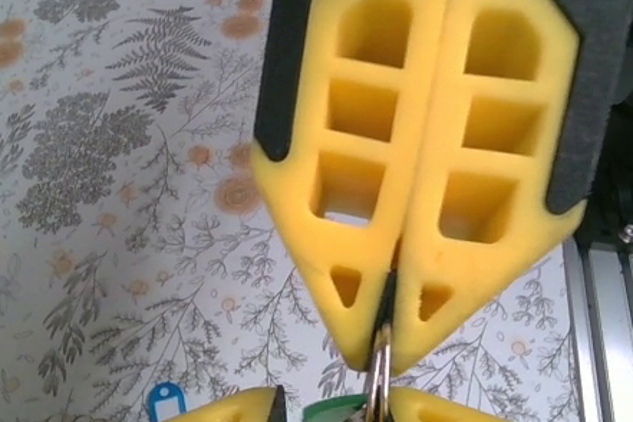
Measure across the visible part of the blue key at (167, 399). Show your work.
True size ≈ 2.4 cm
Endpoints: (148, 406), (185, 393)
Apparent size = √((185 − 148)² + (406 − 393)²) = 39 px
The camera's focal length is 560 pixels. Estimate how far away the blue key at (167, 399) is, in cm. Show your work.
Depth = focal length × true size ÷ apparent size = 560 × 2.4 ÷ 39 = 34.5 cm
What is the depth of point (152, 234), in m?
0.430
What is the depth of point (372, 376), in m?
0.085
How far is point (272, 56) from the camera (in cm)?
8.6
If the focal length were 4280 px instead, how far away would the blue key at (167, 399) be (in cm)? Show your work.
Depth = focal length × true size ÷ apparent size = 4280 × 2.4 ÷ 39 = 263.4 cm
